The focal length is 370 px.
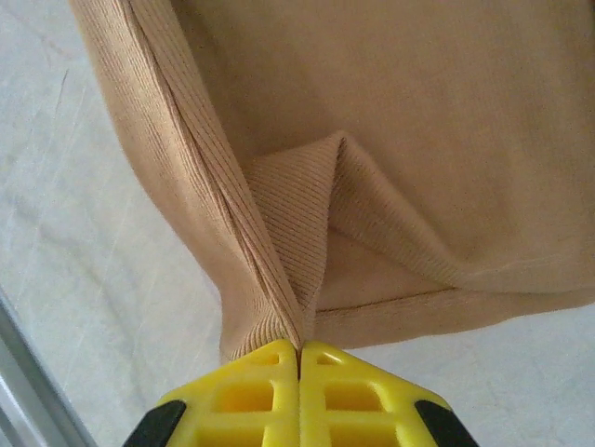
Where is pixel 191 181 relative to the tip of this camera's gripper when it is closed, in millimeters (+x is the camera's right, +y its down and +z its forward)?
(-28, -47, 3)

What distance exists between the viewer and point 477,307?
139mm

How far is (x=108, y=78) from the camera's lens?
0.114 m

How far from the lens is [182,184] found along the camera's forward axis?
10.2cm

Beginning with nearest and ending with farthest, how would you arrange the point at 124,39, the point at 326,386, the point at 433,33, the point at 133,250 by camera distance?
the point at 326,386, the point at 124,39, the point at 433,33, the point at 133,250

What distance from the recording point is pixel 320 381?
70 mm

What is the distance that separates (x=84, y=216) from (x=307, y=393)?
0.130m

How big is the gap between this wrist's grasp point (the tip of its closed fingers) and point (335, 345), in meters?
0.055

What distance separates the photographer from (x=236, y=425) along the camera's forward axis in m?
0.058

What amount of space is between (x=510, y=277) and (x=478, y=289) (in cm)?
1.3

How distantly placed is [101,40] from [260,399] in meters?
0.108

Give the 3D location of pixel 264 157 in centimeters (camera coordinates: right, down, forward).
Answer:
(-1.0, -2.3, 12.6)

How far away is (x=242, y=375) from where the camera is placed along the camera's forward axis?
0.072 metres

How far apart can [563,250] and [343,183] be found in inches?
3.31

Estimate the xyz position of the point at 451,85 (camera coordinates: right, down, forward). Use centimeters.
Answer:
(5.5, -4.8, 12.5)

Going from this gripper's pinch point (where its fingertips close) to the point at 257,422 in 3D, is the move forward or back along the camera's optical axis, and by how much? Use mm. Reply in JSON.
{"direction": "back", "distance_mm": 35}

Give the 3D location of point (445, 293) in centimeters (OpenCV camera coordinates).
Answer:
(5.8, 2.6, 13.9)

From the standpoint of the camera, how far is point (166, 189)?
4.53 inches

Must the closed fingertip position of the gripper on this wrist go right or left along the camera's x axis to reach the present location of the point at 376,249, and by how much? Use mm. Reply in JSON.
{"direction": "right", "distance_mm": 30}

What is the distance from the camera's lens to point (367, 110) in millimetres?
130

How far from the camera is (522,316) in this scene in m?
0.138

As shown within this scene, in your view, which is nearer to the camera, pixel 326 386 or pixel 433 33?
pixel 326 386

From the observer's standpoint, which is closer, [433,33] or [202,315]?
[433,33]

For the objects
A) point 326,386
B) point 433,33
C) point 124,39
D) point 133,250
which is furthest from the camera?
point 133,250

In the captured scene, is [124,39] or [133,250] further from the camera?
[133,250]

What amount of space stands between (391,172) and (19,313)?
0.176 meters

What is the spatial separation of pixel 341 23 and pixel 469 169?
0.068m
